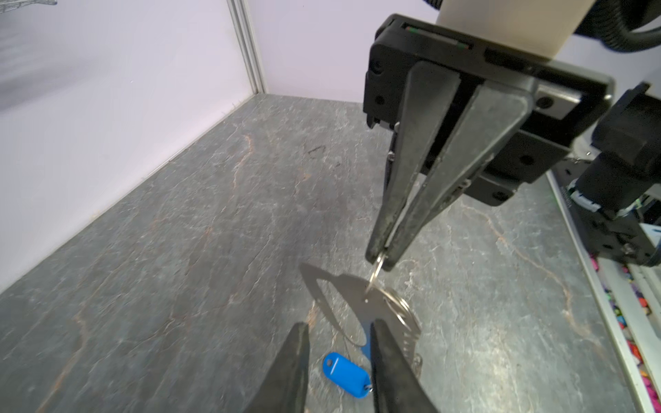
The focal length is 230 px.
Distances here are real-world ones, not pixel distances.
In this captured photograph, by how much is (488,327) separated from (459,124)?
0.795 ft

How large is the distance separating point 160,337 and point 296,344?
274mm

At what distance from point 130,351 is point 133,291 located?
0.075 metres

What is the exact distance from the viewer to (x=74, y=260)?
0.336 m

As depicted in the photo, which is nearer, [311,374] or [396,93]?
[396,93]

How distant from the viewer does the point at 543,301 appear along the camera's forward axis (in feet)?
0.854

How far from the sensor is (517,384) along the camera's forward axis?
0.213 metres

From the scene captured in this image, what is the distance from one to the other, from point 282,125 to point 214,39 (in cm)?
27.9

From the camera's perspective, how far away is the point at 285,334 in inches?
9.98

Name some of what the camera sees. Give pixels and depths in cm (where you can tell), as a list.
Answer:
- blue-tagged key (345, 374): 22.4 cm
- keyring (377, 271)

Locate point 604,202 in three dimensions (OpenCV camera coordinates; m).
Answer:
(0.370, -0.001, 0.318)

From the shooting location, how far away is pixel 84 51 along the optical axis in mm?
375

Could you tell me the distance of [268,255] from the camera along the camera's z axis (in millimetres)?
321

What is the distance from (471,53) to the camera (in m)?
0.103

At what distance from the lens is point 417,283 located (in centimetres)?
28.2

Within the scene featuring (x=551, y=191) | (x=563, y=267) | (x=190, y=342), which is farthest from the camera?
(x=551, y=191)

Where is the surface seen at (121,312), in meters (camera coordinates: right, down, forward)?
(-0.258, 0.123, 0.281)

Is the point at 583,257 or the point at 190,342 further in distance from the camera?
the point at 583,257
